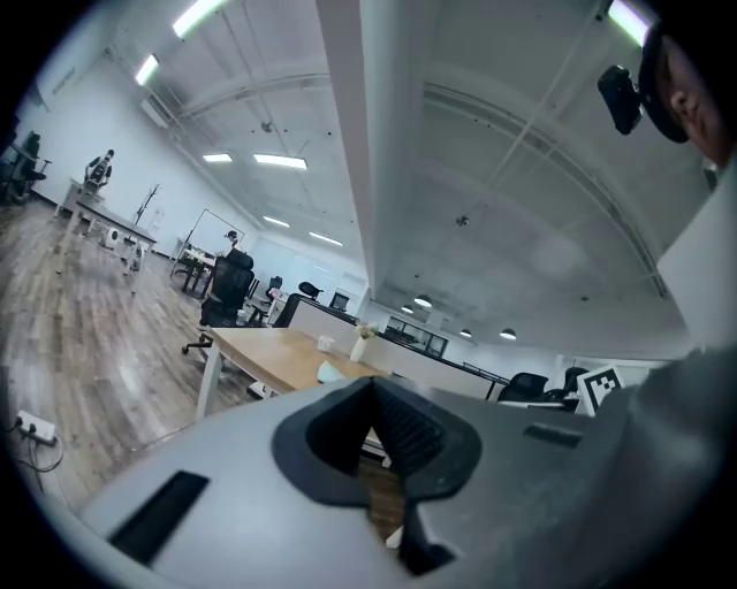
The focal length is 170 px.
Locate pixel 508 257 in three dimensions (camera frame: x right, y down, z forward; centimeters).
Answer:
(303.5, -79.3, 315.6)

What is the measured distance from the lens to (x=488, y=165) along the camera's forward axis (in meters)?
1.80

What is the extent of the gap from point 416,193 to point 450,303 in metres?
4.43

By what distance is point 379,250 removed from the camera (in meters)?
3.19

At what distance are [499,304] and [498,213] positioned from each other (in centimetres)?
370.7

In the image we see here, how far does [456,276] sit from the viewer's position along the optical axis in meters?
4.88

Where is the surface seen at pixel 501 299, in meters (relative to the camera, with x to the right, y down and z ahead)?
(4.135, 0.197, 4.666)

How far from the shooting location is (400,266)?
18.836 feet

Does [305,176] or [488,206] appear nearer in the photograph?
[488,206]

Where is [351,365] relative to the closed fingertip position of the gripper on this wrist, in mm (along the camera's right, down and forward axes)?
(-117, 405, 946)

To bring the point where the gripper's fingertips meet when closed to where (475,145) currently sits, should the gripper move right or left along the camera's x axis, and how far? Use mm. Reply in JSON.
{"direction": "right", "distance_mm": 1381}

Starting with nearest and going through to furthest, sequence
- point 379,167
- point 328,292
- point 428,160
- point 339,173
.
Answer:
1. point 379,167
2. point 428,160
3. point 339,173
4. point 328,292

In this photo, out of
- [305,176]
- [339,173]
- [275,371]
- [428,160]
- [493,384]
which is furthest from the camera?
[305,176]

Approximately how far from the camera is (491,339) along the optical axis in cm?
552.3

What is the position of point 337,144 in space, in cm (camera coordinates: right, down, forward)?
(-53.1, -256.5, 242.0)

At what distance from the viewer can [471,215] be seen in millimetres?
2784

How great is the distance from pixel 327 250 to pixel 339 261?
0.66 m

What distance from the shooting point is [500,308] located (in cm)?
511.0

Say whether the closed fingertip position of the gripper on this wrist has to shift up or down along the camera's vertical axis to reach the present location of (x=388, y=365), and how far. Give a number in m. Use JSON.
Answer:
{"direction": "down", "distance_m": 0.489}

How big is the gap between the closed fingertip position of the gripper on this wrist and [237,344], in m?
0.70

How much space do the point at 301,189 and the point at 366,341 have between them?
434.9 centimetres

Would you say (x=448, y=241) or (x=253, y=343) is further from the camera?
(x=448, y=241)

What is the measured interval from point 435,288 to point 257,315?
226.14 inches

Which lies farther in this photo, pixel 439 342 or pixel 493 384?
pixel 439 342

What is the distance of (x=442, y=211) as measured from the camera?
303.9 centimetres

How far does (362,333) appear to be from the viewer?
1148 millimetres

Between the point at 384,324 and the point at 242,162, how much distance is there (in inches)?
251.71
